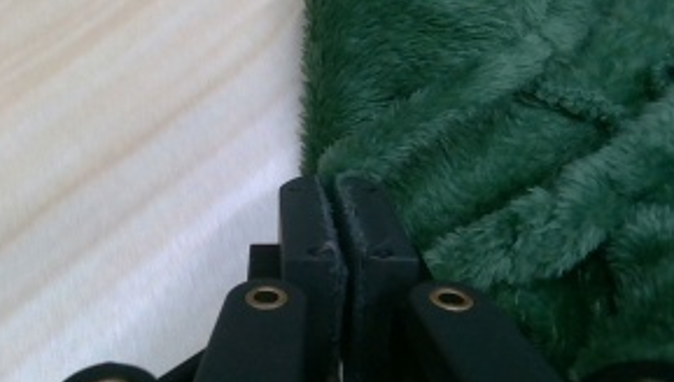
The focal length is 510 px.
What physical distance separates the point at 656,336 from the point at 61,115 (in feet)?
0.436

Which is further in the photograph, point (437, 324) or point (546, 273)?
point (546, 273)

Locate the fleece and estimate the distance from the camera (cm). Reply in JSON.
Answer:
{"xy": [607, 117], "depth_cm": 10.1}

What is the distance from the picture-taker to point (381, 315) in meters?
0.078

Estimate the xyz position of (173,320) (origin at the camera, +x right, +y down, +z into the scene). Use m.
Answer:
(-0.035, 0.028, 0.106)

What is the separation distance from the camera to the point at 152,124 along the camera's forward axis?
4.93 inches

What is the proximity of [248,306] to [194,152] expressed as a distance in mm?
64

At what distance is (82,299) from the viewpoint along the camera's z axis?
10.6cm

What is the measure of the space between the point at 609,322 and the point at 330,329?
1.79 inches

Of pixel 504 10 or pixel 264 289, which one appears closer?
pixel 264 289

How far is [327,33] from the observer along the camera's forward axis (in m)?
0.107

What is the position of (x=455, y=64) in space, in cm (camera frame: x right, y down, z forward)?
(2.3, -2.4, 10.0)

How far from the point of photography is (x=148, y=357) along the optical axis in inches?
4.04

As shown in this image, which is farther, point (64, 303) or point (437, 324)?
point (64, 303)

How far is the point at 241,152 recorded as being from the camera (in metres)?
0.124

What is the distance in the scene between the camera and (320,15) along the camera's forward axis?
11.0 centimetres

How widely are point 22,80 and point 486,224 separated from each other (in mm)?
121

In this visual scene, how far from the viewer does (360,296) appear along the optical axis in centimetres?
7.8
